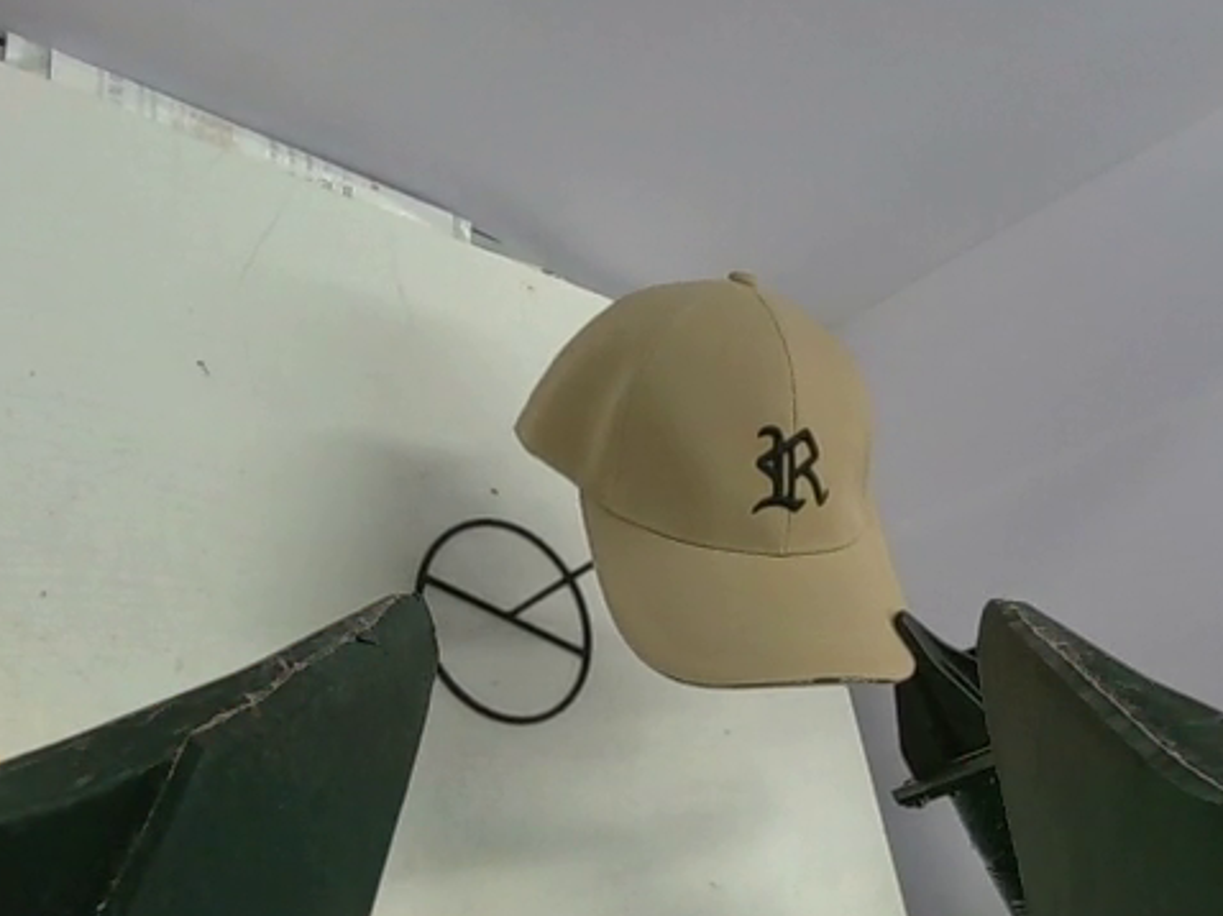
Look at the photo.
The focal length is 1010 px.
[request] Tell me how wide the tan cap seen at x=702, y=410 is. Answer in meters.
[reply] 0.151 m
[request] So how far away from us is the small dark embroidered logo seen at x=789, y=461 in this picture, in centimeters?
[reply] 49.0 cm
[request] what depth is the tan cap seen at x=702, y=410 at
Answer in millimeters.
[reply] 485 mm
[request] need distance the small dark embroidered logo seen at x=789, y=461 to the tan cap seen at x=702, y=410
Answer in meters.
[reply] 0.049 m
